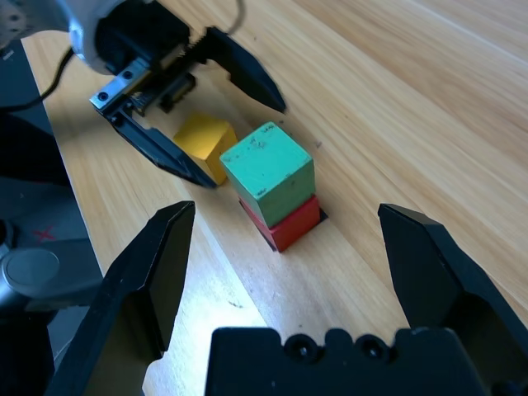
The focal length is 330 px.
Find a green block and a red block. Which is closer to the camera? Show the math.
Green block: at (270, 171), depth ≈ 18.2 cm
Red block: at (305, 218), depth ≈ 22.6 cm
Depths: 18.2 < 22.6
Closer: green block
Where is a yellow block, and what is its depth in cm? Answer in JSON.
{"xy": [206, 136], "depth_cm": 26.0}
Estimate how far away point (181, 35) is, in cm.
22.1
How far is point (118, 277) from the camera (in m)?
0.08
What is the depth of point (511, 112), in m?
0.26
